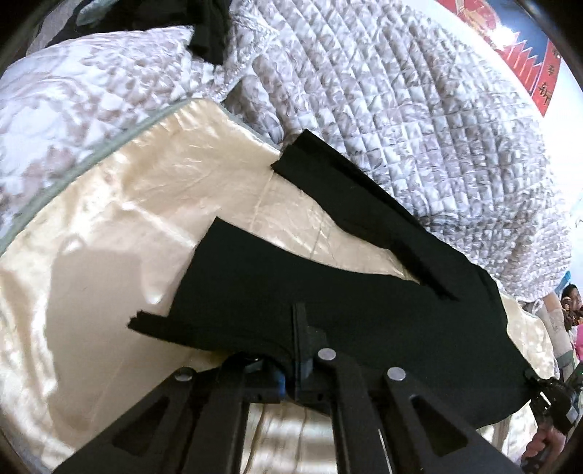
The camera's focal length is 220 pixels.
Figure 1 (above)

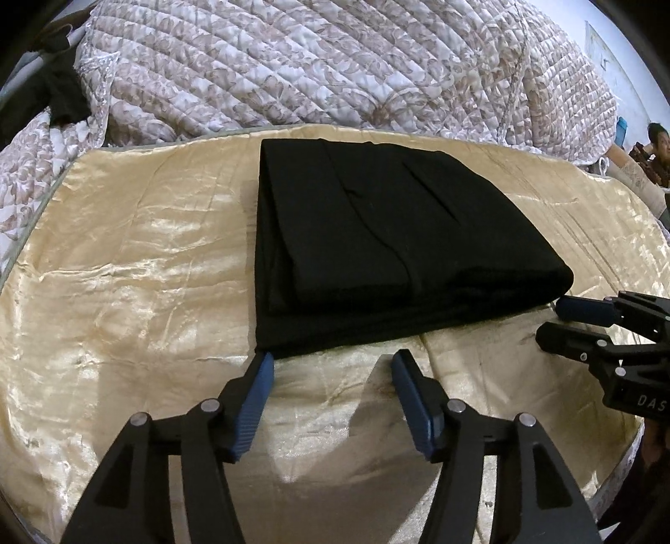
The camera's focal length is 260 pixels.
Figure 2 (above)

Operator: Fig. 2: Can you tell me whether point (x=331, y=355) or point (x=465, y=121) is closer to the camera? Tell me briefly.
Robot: Point (x=331, y=355) is closest.
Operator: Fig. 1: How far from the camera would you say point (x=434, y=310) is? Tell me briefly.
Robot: Point (x=434, y=310) sits about 242mm away.
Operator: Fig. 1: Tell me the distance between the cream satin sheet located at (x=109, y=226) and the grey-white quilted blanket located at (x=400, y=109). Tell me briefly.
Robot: The distance is about 473mm.
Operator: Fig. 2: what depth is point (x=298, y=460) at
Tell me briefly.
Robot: Roughly 90mm from the viewpoint.
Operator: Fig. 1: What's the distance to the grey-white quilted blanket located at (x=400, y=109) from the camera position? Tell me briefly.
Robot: I'd estimate 321mm.
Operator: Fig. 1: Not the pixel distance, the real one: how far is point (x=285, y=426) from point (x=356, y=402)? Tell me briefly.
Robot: About 108mm, straight-line.
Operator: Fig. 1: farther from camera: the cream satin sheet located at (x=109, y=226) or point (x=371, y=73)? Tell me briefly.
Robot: Point (x=371, y=73) lies farther out.
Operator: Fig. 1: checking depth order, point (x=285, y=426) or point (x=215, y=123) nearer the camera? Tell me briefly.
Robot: Point (x=285, y=426) is closest.
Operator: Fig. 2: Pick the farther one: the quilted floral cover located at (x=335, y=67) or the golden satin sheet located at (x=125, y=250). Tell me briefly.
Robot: The quilted floral cover sits farther back.
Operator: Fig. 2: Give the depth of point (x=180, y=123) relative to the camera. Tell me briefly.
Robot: Looks like 287mm.
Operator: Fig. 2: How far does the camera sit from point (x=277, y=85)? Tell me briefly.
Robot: It's about 290mm away.
